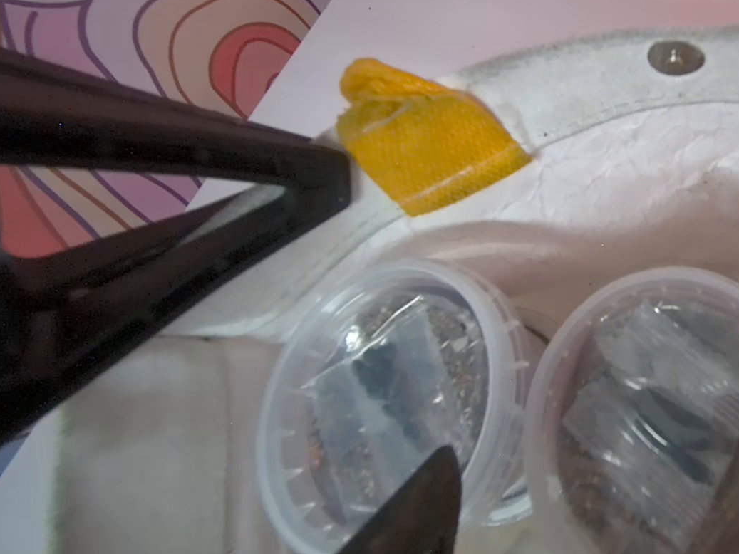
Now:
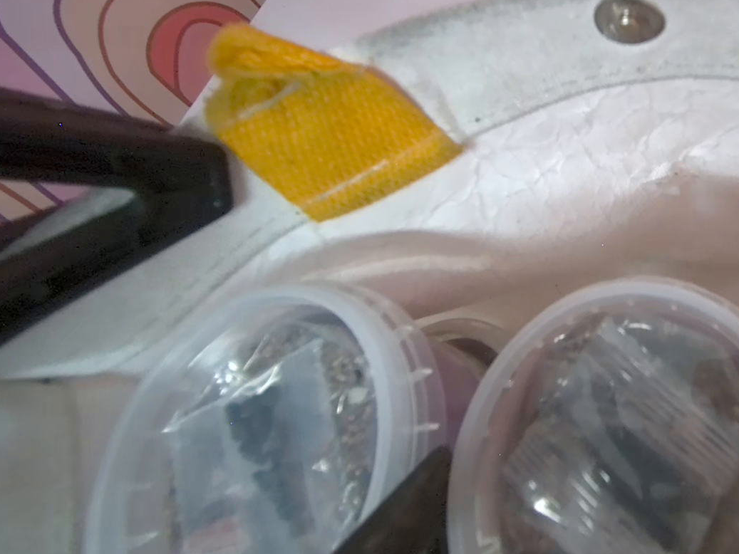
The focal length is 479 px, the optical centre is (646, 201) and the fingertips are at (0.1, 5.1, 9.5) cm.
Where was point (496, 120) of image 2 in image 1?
[560, 135]
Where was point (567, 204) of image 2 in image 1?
[613, 206]
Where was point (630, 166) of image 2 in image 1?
[667, 174]
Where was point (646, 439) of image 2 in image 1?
[678, 395]
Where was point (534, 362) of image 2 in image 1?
[585, 337]
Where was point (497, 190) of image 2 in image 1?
[555, 193]
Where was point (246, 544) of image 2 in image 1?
[381, 466]
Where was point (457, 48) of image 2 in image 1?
[535, 78]
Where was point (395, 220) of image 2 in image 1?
[472, 216]
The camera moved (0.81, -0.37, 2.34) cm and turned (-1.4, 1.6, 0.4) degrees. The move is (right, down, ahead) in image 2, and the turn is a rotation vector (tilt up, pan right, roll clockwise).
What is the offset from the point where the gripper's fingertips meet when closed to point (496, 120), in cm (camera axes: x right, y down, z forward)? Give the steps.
In image 1: (560, 135)
Lens distortion: small
Without the rotation = (560, 135) rotated by (1.4, -1.6, -0.4) degrees = (545, 123)
Shift in x = 545 - 496 = 49 px
Pixels from centre = 545 - 646 = -101 px
Depth = (focal length × move right - pixels from centre × move ahead) / shift = (479 × 0.81 - (-101) × 2.34) / 49 = (387.99 - (-236.34)) / 49 = 624.33 / 49 = 12.7 cm
Right of the camera = (x - centre x) × depth / focal length = (496 - 646) × 12.7 / 479 = -4.0 cm
Down from the camera = (y - centre y) × depth / focal length = (120 - 201) × 12.7 / 479 = -2.1 cm
Offset = (right, down, depth) - fingertips = (-4.0, -2.1, 12.7) - (0.1, 5.1, 9.5) = (-4.1, -7.2, 3.2) cm
Between the fingers? no
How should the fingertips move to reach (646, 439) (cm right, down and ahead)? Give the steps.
In image 1: (678, 395)
Lens distortion: small
Without the rotation = (678, 395) rotated by (1.4, -1.6, -0.4) degrees = (666, 381)
Shift in y = 381 - 439 = -58 px
Pixels from centre = 381 - 201 = 180 px
Depth = (focal length × move down - pixels from centre × move ahead) / shift = (479 × (-0.37) - 180 × 2.34) / (-58) = (-177.23 - 421.2) / (-58) = -598.43 / (-58) = 10.3 cm
Right of the camera ≈ 0.0 cm
Down from the camera ≈ 4.8 cm
Offset = (right, down, depth) - fingertips = (0.0, 4.8, 10.3) - (0.1, 5.1, 9.5) = (-0.1, -0.3, 0.8) cm
Between the fingers? maybe
